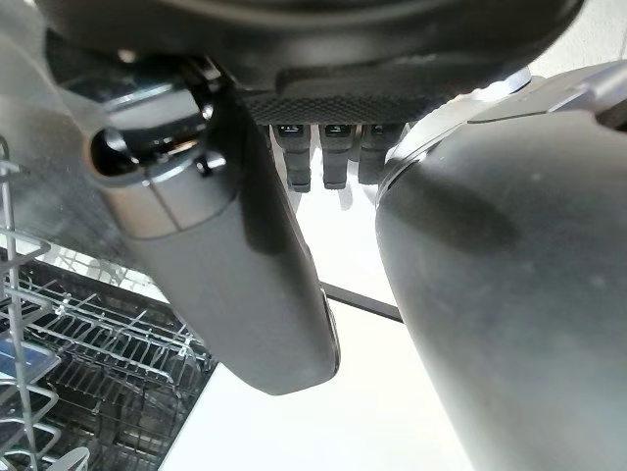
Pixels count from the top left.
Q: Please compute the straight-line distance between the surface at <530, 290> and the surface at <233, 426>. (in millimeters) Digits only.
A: 448
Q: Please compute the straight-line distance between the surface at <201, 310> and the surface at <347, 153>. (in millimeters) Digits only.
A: 95
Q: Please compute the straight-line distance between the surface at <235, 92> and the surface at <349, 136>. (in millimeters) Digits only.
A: 69
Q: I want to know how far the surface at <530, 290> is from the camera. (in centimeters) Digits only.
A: 4.7
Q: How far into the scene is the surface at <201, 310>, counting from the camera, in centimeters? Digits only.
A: 6.1
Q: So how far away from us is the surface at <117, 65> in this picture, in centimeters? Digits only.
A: 4.1
